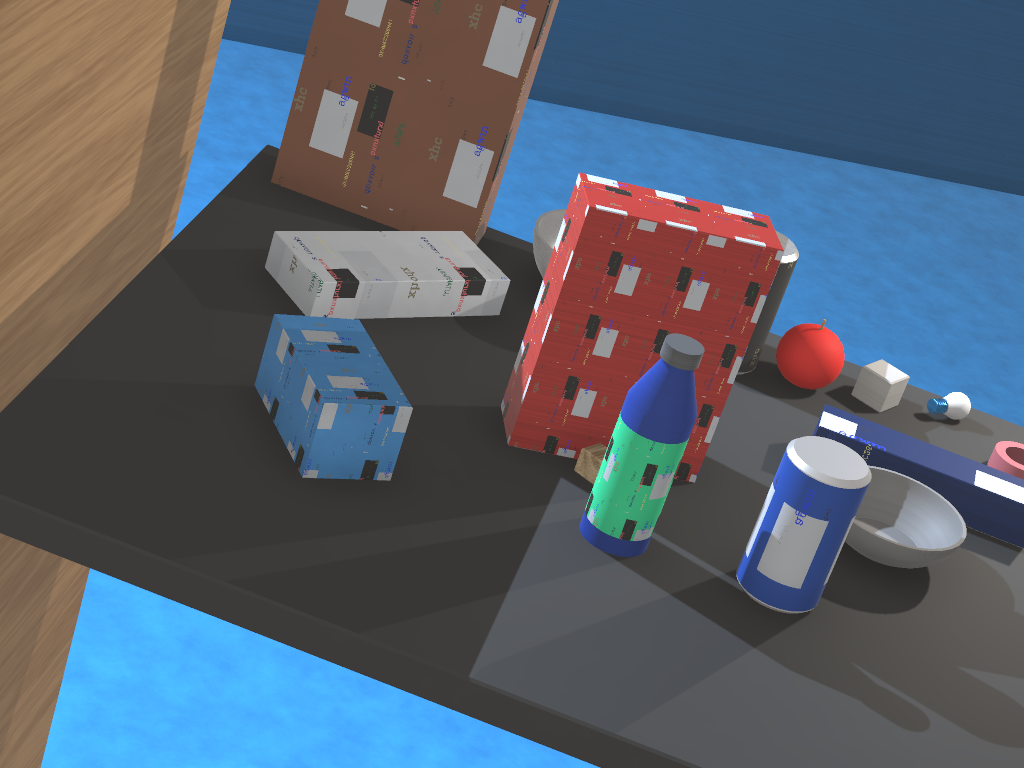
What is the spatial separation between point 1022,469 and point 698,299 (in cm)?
40.9

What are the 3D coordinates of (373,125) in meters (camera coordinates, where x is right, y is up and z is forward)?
(-0.124, 0.232, 2.094)

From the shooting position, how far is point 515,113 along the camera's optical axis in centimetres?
206.4

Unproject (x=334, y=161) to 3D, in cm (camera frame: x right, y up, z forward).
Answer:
(-16.1, 20.2, 211.7)

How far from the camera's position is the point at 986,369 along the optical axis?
460.8 cm

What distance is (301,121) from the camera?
2108 millimetres

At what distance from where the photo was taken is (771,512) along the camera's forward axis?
1.726 metres

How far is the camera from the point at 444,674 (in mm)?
1564

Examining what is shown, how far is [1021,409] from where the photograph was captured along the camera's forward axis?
4493mm

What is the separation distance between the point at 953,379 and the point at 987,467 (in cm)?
259.0

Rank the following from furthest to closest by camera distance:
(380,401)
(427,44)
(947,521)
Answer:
1. (427,44)
2. (947,521)
3. (380,401)

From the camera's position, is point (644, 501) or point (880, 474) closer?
point (644, 501)

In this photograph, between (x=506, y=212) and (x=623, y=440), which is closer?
(x=623, y=440)

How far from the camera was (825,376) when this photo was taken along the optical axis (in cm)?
206.5

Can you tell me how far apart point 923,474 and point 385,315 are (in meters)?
0.470

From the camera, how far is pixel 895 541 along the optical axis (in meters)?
1.888

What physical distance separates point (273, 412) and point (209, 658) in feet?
4.463
